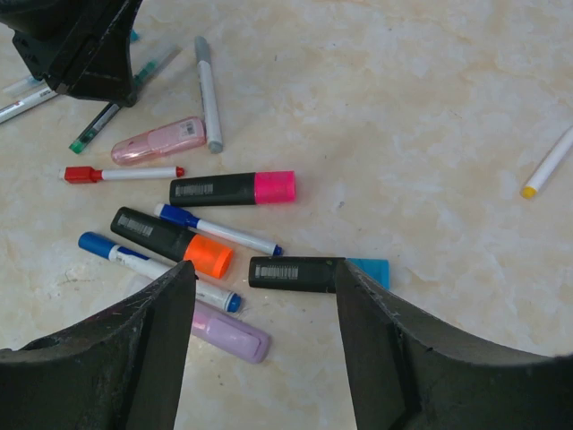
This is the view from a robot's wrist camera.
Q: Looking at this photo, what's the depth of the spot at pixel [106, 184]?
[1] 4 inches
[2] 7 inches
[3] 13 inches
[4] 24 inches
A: 3
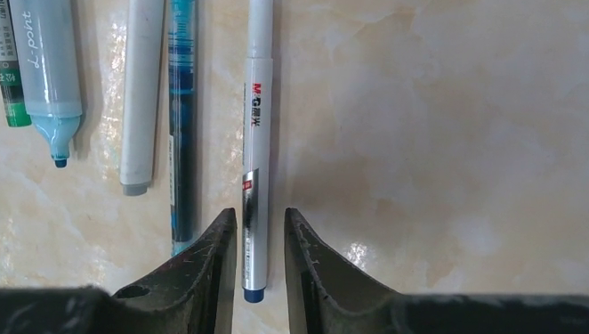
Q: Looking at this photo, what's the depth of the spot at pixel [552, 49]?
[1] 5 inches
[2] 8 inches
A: 1
